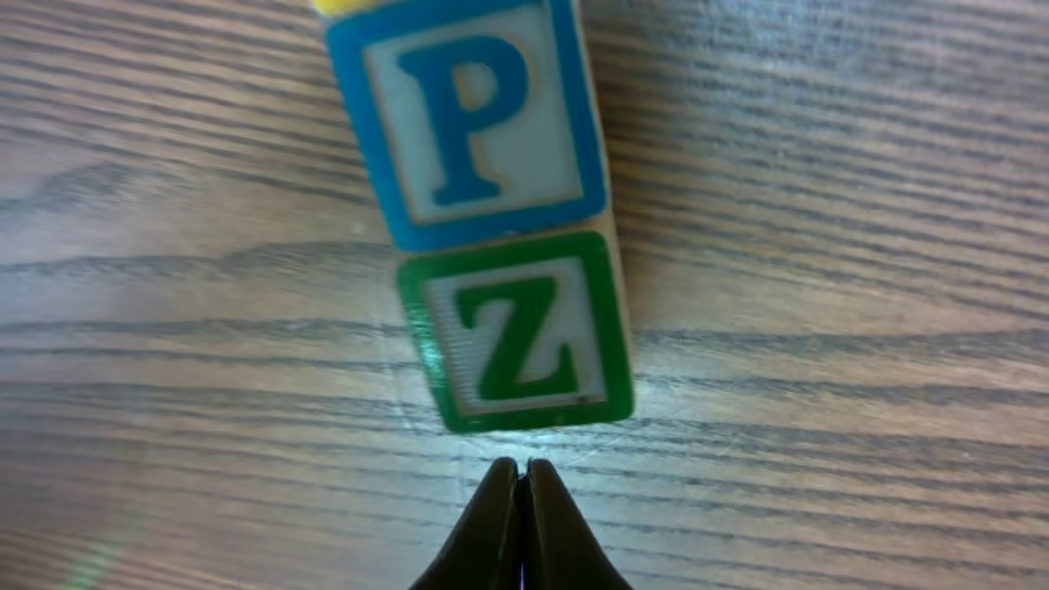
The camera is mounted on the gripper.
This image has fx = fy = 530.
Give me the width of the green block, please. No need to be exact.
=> 3 cm.
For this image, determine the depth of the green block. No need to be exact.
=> 7 cm.
